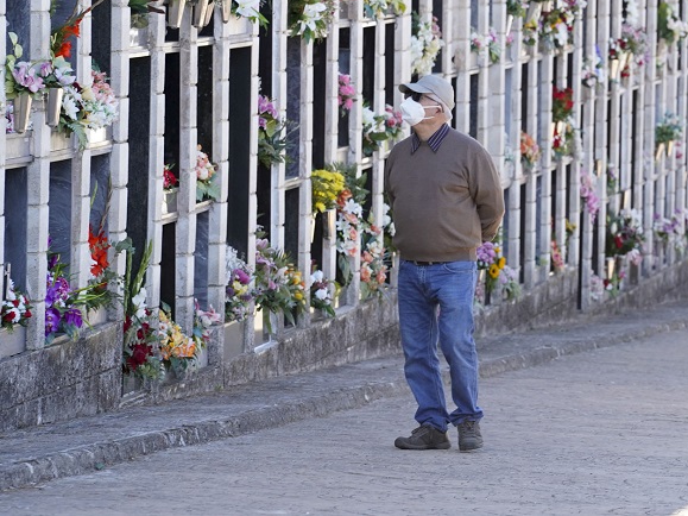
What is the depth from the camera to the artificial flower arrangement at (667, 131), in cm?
1918.8
